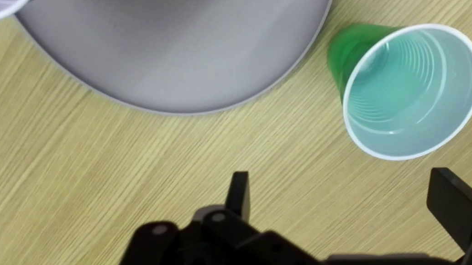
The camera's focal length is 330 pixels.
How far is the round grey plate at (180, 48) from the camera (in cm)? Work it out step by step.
Real span ≈ 22.8 cm
Edges: (43, 49), (307, 49)
Apparent span = 307 − 43 = 264 px
Distance from the camera = focal length × real span ÷ apparent span = 330 × 22.8 ÷ 264 = 28.5 cm
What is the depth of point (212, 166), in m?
0.364
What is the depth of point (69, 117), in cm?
32.6
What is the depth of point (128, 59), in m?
0.303
